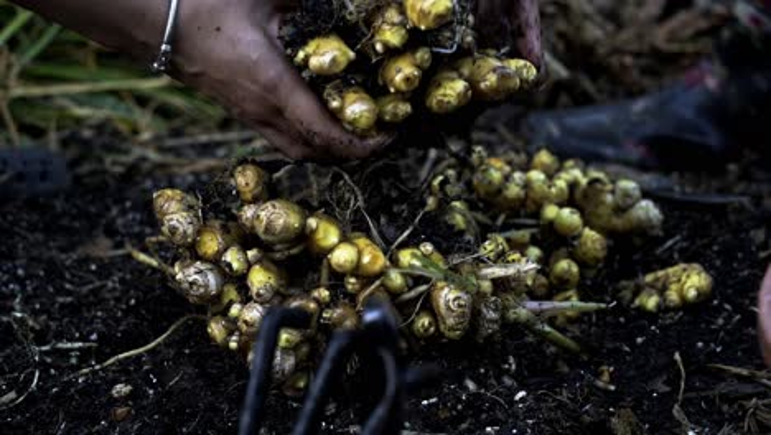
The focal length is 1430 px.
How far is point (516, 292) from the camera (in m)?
0.939
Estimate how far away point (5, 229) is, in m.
1.171
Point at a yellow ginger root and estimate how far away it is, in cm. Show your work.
Pixel: (674, 287)
Opposite edges: (635, 299), (710, 277)
Span in the image = √((710 − 635)² + (299 − 277)²) = 78 px
Real span ≈ 5.6 cm
Depth = focal length × real span / span in the image = 1430 × 5.6 / 78 = 102.7 cm
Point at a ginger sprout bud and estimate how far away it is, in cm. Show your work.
Pixel: (325, 55)
Opposite edges: (295, 56), (355, 53)
Span in the image = √((355 − 295)² + (56 − 53)²) = 60 px
Real span ≈ 3.6 cm
Depth = focal length × real span / span in the image = 1430 × 3.6 / 60 = 85.8 cm
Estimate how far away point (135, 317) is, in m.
1.011
